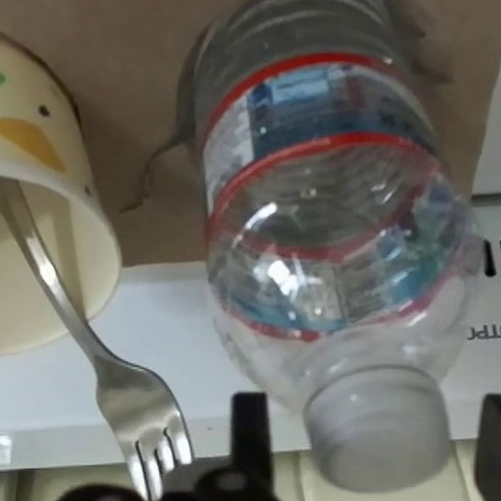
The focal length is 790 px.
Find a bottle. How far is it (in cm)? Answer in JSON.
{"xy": [340, 227], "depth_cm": 16.3}
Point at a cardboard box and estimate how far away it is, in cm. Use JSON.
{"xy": [111, 23], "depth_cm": 21.2}
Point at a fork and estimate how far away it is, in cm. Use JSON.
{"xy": [140, 408], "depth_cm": 24.2}
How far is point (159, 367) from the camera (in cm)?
38.0
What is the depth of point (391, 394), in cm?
15.0
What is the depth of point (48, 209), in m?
0.233
